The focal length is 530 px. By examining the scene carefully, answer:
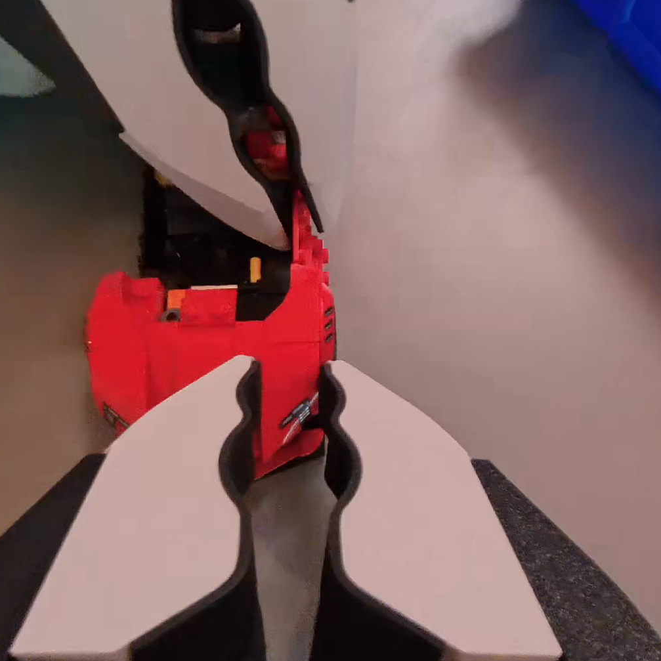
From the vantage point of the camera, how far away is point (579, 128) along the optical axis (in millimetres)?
199

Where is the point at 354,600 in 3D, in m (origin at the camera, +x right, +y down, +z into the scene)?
(0.003, 0.036, 0.066)

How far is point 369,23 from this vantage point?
0.217m

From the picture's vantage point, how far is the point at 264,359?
142 mm

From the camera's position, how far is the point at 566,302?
17.7cm

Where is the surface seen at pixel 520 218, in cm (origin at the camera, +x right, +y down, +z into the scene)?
(6.2, -3.5, 18.8)

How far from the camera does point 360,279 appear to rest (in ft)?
0.595

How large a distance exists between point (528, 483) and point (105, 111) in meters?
0.152

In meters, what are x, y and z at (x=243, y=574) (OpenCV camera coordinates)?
(-0.012, 0.034, 0.069)

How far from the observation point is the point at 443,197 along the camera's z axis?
0.627 ft

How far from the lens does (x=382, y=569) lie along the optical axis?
0.232 ft

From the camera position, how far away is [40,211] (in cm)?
19.3

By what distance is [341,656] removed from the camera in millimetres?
70
